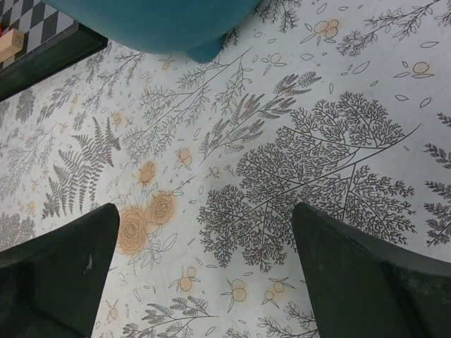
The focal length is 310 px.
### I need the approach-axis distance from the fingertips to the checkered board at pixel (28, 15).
355 mm

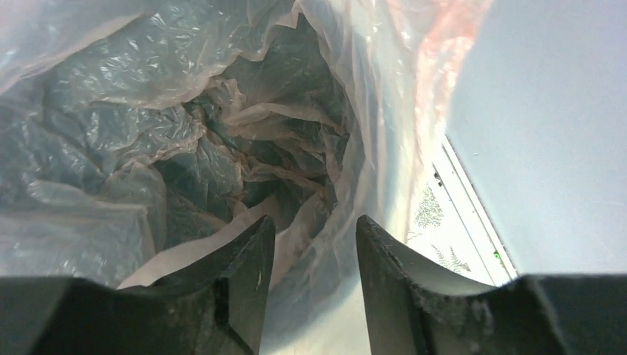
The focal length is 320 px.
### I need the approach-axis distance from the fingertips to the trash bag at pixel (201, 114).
154 mm

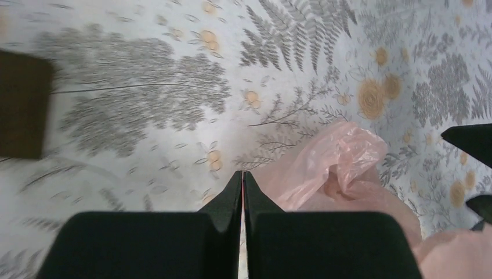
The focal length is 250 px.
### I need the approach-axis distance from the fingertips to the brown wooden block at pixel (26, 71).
38 mm

